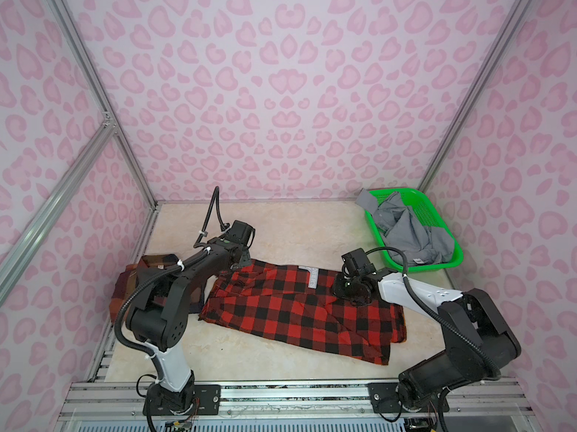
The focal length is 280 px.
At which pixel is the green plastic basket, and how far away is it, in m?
(412, 198), 1.134 m
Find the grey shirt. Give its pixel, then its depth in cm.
(409, 242), 103.8 cm
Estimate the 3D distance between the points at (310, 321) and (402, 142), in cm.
74.7
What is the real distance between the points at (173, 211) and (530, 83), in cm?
124.3
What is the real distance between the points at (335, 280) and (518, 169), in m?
0.596
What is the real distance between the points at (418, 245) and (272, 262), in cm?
54.8
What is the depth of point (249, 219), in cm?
116.8
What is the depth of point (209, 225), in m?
0.773
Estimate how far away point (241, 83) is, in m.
0.893
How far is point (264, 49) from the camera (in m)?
0.820
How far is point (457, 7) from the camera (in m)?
0.741
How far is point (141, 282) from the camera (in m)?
0.504
